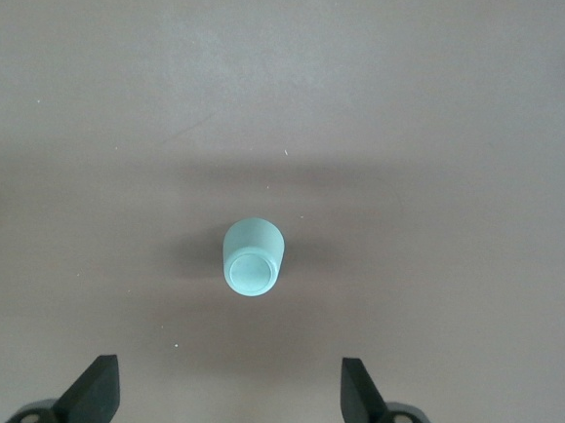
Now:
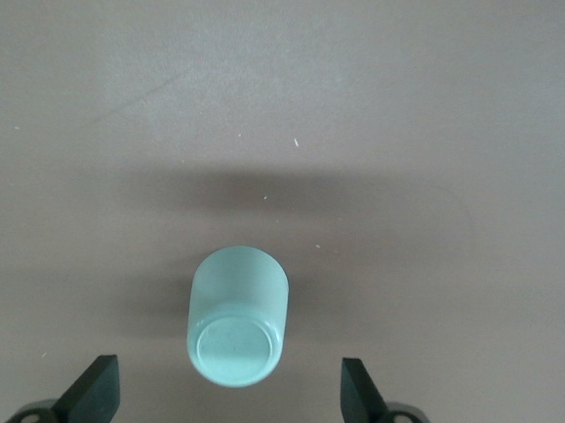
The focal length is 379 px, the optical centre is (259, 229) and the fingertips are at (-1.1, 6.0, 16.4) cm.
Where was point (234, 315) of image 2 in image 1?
[250, 254]
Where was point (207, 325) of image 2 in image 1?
[234, 260]
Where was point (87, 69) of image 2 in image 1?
[158, 112]
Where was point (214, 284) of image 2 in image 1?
[237, 238]
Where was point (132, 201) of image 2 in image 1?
[184, 190]
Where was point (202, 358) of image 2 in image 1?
[232, 278]
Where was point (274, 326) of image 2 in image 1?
[274, 260]
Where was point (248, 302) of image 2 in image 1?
[258, 246]
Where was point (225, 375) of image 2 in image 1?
[246, 288]
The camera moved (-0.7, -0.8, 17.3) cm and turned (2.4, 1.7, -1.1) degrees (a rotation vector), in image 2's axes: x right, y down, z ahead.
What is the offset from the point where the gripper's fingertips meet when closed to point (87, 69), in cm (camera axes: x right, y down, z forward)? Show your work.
In image 1: (158, 112)
Lens distortion: small
With the camera's turn undone = (158, 112) rotated by (-2.4, -1.7, 1.1) degrees = (149, 126)
Shift in x = 149 - 87 = 62 px
Pixels from centre = 149 - 259 = -110 px
Depth = (focal length * move right - pixels from centre * move ahead) / shift = (379 * (-0.7) - (-110) * 17.3) / 62 = (-265.3 - (-1903)) / 62 = 1637.7 / 62 = 26.4 cm
Right of the camera: about -12.2 cm
Down from the camera: about -11.3 cm
Offset = (right, down, depth) - fingertips = (-12.2, -11.3, 26.4) - (-1.1, 6.0, 16.4) = (-11.1, -17.3, 10.0) cm
Between the fingers? no
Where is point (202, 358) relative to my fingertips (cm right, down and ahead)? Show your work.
In image 1: (232, 278)
Lens distortion: small
With the camera's turn undone = (232, 278) rotated by (-2.4, -1.7, 1.1) degrees = (219, 294)
Shift in y = 294 - 358 = -64 px
Pixels from centre = 294 - 229 = 65 px
Depth = (focal length * move down - pixels from centre * move ahead) / shift = (379 * (-0.8) - 65 * 17.3) / (-64) = (-303.2 - 1124.5) / (-64) = -1427.7 / (-64) = 22.3 cm
Right of the camera = (x - centre x) * depth / focal length = (202 - 259) * 22.3 / 379 = -3.4 cm
Down from the camera = (y - centre y) * depth / focal length = (358 - 229) * 22.3 / 379 = 7.6 cm
Offset = (right, down, depth) - fingertips = (-3.4, 7.6, 22.3) - (-1.1, 6.0, 16.4) = (-2.3, 1.6, 5.9) cm
Between the fingers? no
